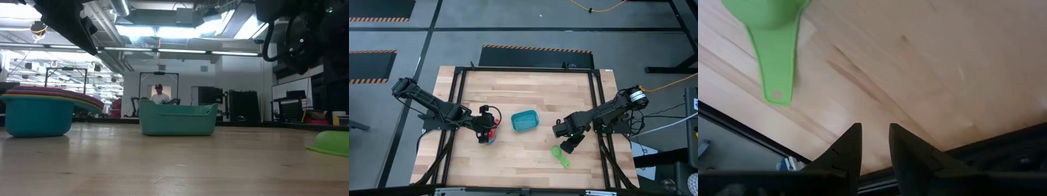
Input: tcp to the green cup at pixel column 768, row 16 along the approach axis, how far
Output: 1.4 in
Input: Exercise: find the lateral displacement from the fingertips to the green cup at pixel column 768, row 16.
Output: Left by 2.7 in
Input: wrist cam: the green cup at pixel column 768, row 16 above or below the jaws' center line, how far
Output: Up by 2.4 in
